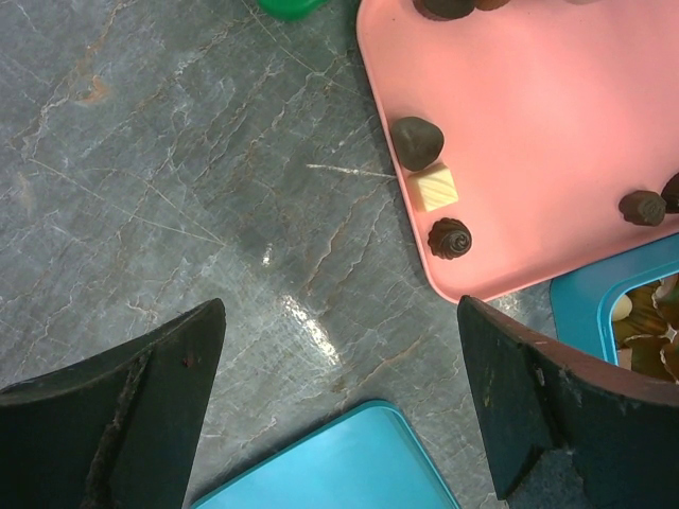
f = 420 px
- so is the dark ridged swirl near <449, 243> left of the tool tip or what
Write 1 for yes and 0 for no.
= 0
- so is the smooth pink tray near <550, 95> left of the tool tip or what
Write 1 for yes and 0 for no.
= 0
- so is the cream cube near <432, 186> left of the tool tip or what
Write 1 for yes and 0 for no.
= 0
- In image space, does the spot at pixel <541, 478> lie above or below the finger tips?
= below
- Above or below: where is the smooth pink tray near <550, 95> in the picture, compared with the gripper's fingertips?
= above
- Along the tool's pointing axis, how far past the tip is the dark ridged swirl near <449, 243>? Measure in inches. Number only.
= 4.0
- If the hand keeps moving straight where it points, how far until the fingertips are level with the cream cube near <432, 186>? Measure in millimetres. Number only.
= 124
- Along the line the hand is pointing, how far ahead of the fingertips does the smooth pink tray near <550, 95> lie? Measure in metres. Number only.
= 0.183
